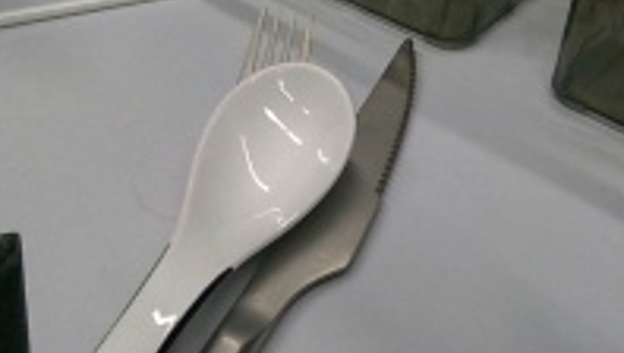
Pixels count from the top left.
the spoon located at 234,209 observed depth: 177 millimetres
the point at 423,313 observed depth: 166 millimetres
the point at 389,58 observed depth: 238 millimetres
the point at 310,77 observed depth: 197 millimetres
